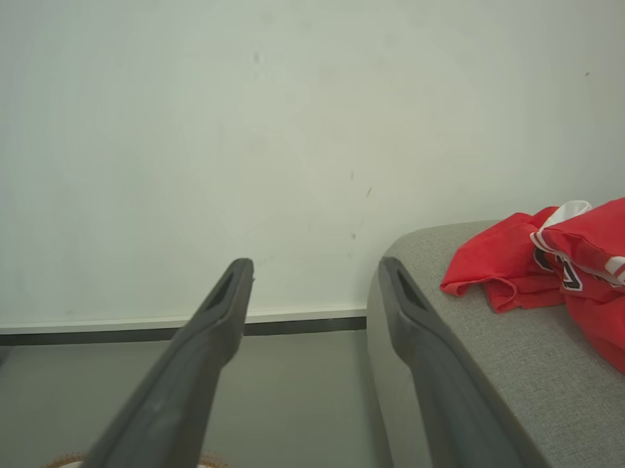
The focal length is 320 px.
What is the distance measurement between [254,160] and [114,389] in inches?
22.71

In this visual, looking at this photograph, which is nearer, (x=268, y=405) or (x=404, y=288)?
(x=404, y=288)

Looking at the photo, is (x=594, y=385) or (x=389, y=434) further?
(x=389, y=434)

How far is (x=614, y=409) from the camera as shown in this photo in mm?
193

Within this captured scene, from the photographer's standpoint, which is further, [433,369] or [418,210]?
[418,210]

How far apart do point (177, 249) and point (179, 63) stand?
34.8 centimetres

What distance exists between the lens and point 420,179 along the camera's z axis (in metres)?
0.599

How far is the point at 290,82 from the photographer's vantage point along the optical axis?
0.539 meters

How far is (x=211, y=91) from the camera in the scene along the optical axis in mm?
547

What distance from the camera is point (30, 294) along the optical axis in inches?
28.68

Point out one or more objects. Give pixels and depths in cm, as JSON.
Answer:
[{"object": "clothing", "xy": [612, 286], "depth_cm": 23.0}, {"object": "seat", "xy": [509, 364], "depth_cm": 25.0}]

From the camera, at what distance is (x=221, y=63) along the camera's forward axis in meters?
0.530

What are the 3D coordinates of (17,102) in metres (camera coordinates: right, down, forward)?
(-0.515, -0.230, 0.561)

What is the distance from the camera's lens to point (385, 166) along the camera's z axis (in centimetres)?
59.1

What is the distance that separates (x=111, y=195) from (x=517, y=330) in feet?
2.289

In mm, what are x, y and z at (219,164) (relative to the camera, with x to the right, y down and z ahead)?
(-173, -128, 598)

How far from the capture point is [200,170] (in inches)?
23.78

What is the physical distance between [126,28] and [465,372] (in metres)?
0.655
